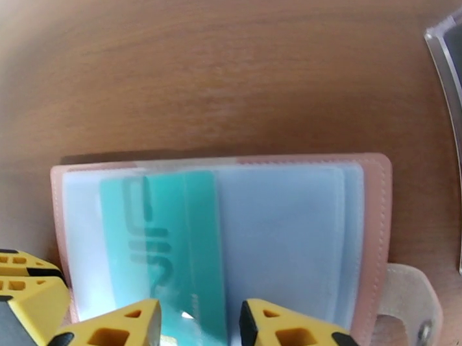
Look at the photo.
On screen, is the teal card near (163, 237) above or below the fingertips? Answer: above
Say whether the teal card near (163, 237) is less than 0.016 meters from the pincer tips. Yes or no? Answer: no
